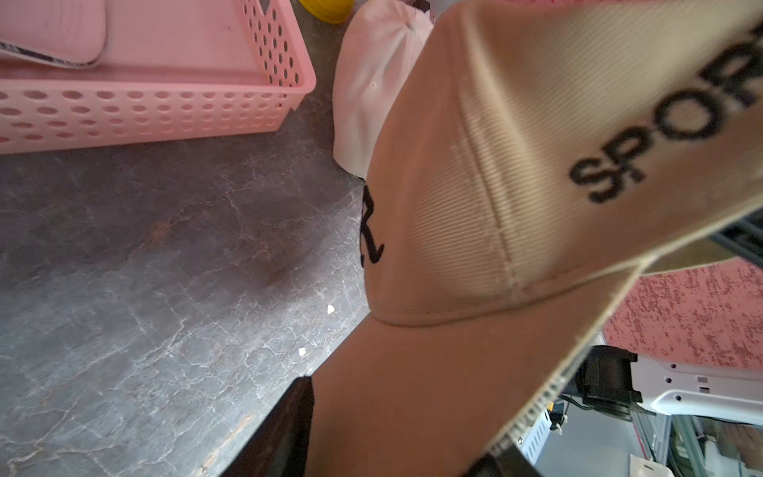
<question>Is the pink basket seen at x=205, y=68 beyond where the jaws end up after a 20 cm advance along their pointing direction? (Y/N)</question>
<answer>Y</answer>
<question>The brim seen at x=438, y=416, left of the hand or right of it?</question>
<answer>right</answer>
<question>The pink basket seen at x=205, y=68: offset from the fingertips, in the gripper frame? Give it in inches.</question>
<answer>6.9 in left / 4.2 in up / 9.9 in forward</answer>
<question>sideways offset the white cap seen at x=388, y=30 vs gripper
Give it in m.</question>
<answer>0.010 m right</answer>
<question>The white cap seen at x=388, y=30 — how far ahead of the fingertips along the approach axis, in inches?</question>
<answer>11.0 in</answer>
